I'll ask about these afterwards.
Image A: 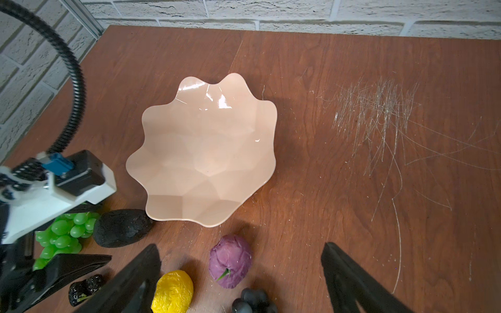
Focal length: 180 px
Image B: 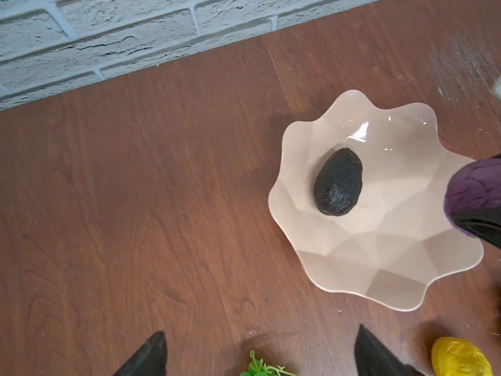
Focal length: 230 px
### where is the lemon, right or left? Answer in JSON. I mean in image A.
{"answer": "left"}

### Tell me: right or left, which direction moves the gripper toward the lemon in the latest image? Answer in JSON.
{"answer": "right"}

